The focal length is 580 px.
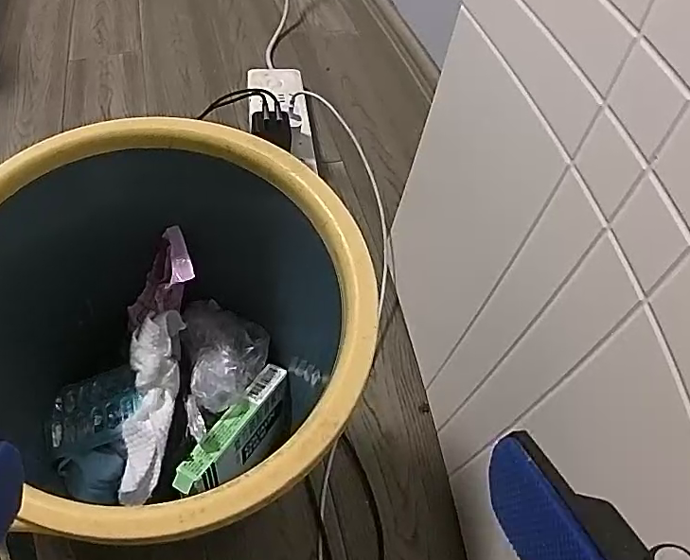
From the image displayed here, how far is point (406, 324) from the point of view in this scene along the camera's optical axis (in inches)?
23.46

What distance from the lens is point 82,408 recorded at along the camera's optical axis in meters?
0.41

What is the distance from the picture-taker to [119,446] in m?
0.39

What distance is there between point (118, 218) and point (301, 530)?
0.996 ft

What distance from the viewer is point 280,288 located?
41.2 centimetres

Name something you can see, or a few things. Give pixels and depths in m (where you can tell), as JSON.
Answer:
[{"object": "power strip", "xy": [283, 108]}, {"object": "trash bin", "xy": [358, 308], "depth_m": 0.298}, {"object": "green-and-white carton", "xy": [239, 431], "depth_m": 0.405}]

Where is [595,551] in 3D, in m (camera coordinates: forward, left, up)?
(0.074, -0.038, -0.039)

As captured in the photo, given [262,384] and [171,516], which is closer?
[171,516]

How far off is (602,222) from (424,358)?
0.968ft

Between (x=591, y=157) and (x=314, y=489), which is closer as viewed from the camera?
(x=591, y=157)

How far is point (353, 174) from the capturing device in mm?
723

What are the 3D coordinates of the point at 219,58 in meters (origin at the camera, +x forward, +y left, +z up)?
(0.825, 0.183, 0.339)

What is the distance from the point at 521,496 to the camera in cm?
9.7

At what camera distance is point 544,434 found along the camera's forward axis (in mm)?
360

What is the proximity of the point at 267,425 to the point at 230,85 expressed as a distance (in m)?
0.54

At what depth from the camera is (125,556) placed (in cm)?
43.2

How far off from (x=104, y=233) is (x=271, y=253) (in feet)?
0.40

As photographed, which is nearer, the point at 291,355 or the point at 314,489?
the point at 291,355
